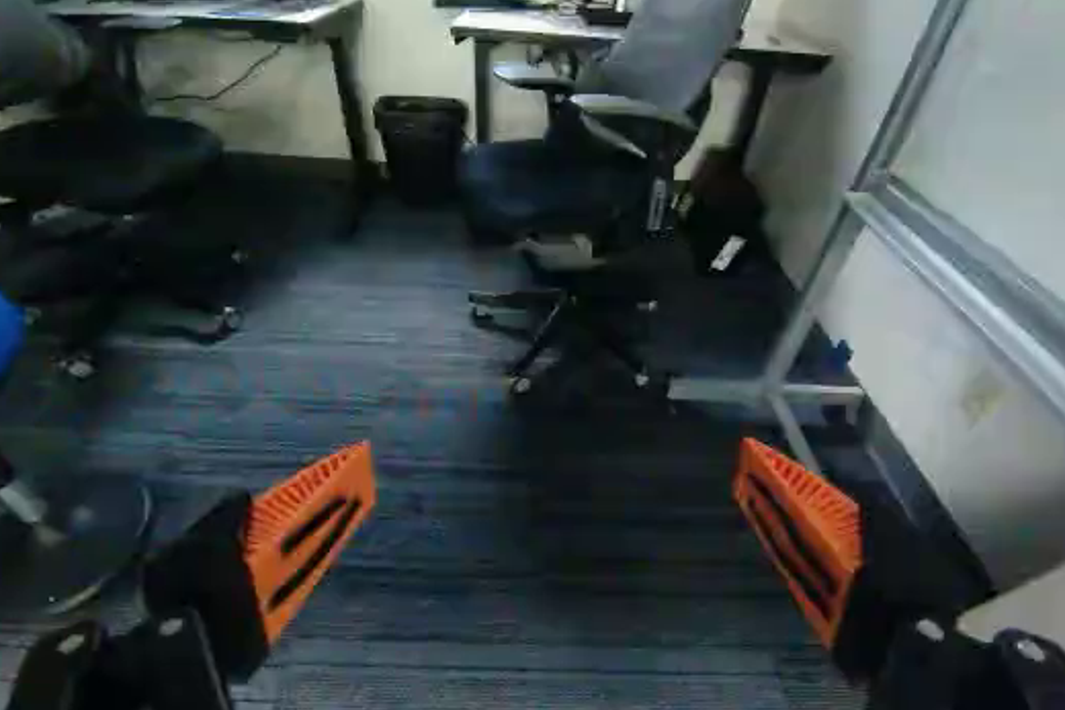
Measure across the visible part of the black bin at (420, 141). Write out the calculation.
Real span ≈ 44.6 cm
Edges: (420, 97), (420, 205)
Span in the image = 205 - 97 = 108 px
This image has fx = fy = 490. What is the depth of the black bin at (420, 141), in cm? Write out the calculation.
Depth = focal length · real span / span in the image = 490 · 44.6 / 108 = 202.4 cm
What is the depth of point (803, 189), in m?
1.725
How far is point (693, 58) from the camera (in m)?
1.010
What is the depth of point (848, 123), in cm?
149.8
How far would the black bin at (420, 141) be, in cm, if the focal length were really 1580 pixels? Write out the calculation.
Depth = focal length · real span / span in the image = 1580 · 44.6 / 108 = 652.5 cm
